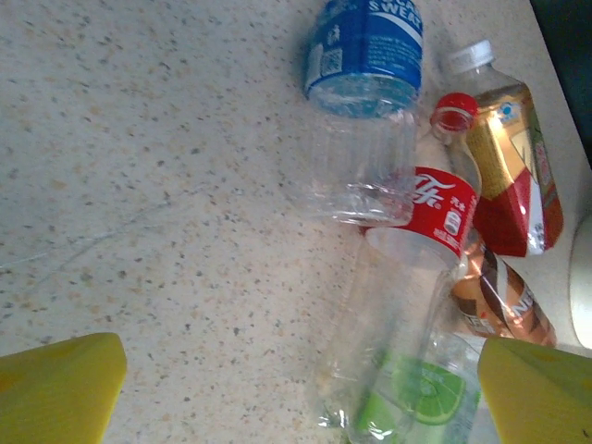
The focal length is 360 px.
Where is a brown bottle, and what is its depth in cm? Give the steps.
Location: (492, 295)
Endpoints: (465, 319), (523, 280)
Apparent span = √((523 - 465)² + (319 - 280)²) = 70 px
Actual span ≈ 5.6 cm
Depth = focal length · actual span / apparent span = 360 · 5.6 / 70 = 28.8 cm
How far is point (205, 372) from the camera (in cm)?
18.1
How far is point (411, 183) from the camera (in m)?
0.192
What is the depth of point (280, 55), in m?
0.211
